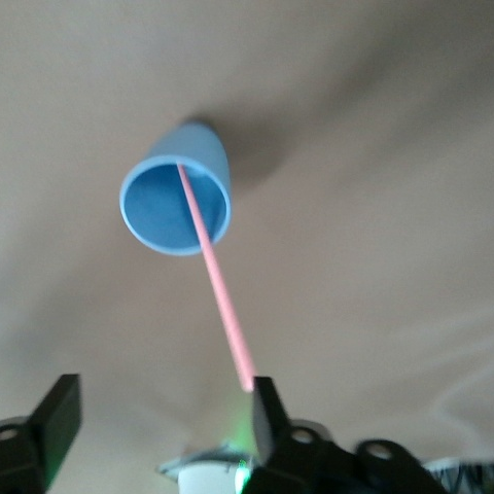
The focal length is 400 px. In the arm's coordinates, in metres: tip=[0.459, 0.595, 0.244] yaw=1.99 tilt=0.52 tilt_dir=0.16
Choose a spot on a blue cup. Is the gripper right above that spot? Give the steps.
Blue cup: pixel (153, 201)
Going straight down, the gripper lands at: (220, 156)
Offset right in the image ≈ -0.047 m
Offset up in the image ≈ -0.010 m
Image right, in the arm's axes = (cos(yaw), sin(yaw)) = (cos(1.99), sin(1.99)) = (-0.407, 0.913)
Image up, in the arm's axes = (-sin(yaw), cos(yaw)) = (-0.913, -0.407)
Move = offset right * image right + offset up * image up = -0.047 * (-0.407, 0.913) + (-0.010) * (-0.913, -0.407) = (0.028, -0.039) m
Goal = tip + move = (0.459, 0.595) + (0.028, -0.039) = (0.487, 0.556) m
Distance to move = sqrt(0.028^2 + (-0.039)^2) = 0.048 m
Lined up (within 0.02 m)? 0.048 >= 0.02, so no
